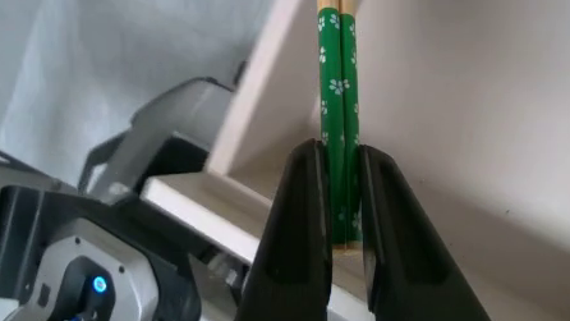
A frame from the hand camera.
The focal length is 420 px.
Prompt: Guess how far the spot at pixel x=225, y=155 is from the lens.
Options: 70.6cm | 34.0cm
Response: 34.0cm

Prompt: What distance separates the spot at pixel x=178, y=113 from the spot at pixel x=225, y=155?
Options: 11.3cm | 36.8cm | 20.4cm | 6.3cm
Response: 36.8cm

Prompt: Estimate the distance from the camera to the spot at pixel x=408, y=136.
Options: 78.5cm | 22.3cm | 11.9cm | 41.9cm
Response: 41.9cm

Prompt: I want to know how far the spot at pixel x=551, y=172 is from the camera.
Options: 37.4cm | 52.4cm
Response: 37.4cm

